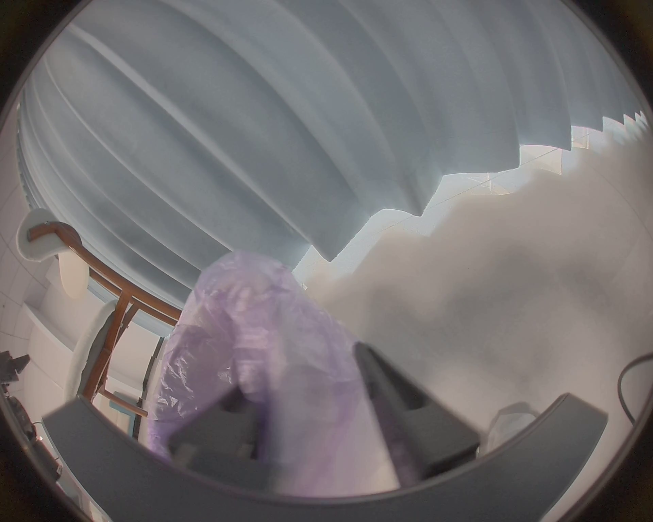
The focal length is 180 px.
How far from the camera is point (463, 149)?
250 mm

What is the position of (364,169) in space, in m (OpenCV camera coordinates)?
(0.076, -0.181, 0.319)

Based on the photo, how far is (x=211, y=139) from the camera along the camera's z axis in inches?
8.02

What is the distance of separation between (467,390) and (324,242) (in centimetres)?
34.6

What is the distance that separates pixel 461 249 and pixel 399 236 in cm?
12.9

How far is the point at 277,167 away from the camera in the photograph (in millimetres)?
273

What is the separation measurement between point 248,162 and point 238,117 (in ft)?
0.26

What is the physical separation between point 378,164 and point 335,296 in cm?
27.6

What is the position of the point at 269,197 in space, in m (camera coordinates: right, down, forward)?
(-0.097, -0.110, 0.286)

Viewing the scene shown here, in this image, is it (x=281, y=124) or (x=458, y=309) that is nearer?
(x=458, y=309)

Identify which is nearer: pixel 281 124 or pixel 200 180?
pixel 281 124

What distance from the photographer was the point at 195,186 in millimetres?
312

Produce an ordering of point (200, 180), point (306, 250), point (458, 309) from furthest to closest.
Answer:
point (306, 250)
point (200, 180)
point (458, 309)

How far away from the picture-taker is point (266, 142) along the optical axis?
249 mm

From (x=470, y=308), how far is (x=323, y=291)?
295mm

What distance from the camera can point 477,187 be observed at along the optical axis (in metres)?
0.27

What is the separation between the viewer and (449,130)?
0.769ft

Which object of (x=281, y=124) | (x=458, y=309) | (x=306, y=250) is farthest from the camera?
(x=306, y=250)

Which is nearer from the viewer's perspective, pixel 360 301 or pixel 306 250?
pixel 360 301

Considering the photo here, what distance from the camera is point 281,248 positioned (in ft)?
1.51

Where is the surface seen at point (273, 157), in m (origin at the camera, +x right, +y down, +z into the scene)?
(-0.089, -0.175, 0.264)

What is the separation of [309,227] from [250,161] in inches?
6.33

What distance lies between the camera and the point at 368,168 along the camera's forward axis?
0.31m
